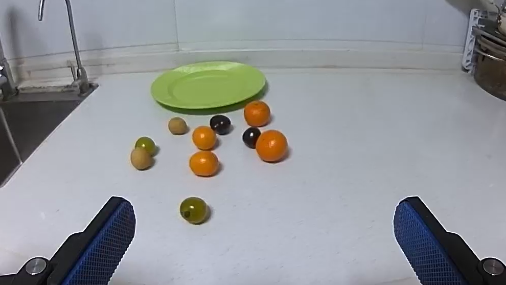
Operator: Estimate the camera's range to the orange fruit at x=273, y=146.
Robot: 15.0 inches
Operator: What's the 3D distance the orange fruit at x=273, y=146 to the dark fruit at x=250, y=137?
Robot: 1.9 inches
Operator: Along the viewing direction, how far away is the tap at x=0, y=77?
Robot: 23.4 inches
